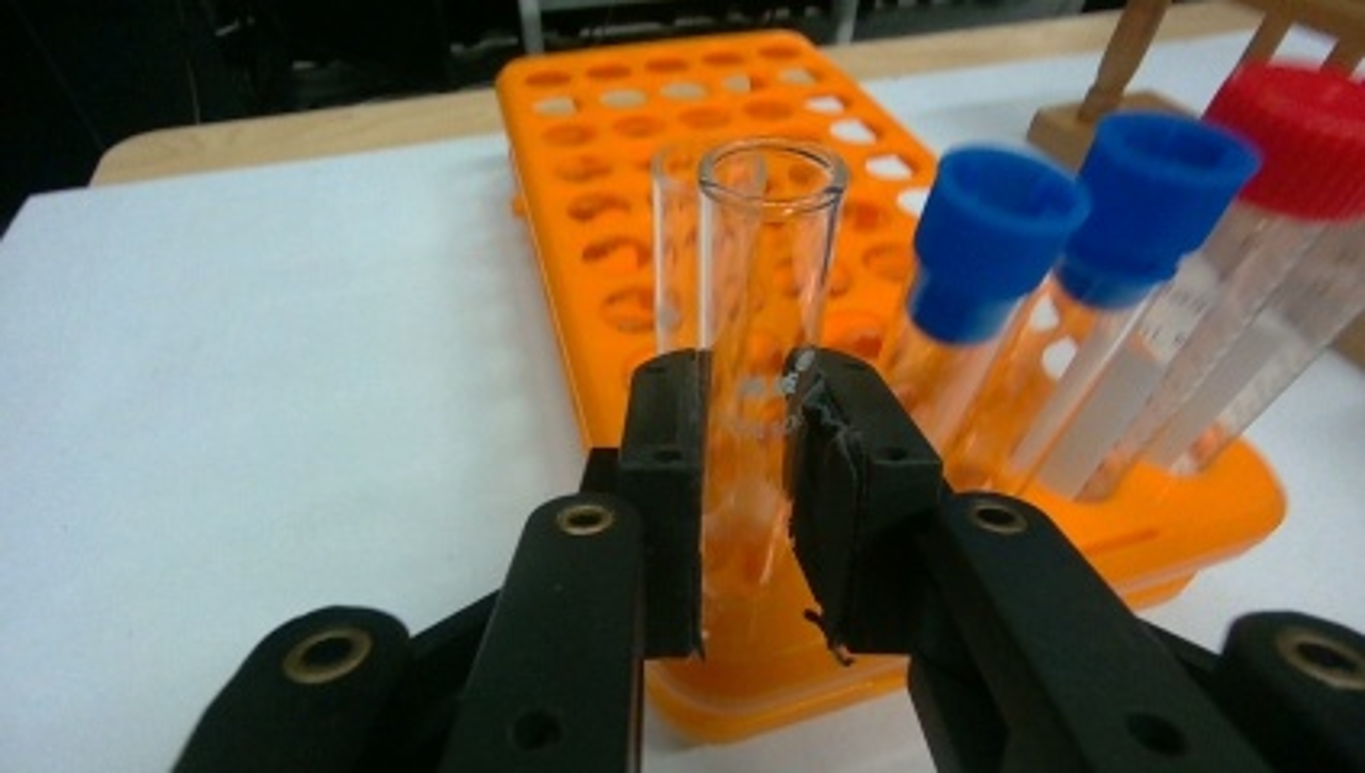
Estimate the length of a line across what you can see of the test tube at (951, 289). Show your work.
Physical span ≈ 2.9 cm
Opposite edges: (893, 386), (1030, 160)
Span in the image = √((1030 − 893)² + (386 − 160)²) = 264 px
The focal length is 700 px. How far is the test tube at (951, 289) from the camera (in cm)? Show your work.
Depth = focal length × physical span ÷ span in the image = 700 × 2.9 ÷ 264 = 7.7 cm
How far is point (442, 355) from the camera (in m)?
0.221
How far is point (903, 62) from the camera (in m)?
0.438
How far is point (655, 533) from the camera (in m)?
0.077
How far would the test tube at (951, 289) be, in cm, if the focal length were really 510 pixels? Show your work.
Depth = focal length × physical span ÷ span in the image = 510 × 2.9 ÷ 264 = 5.6 cm
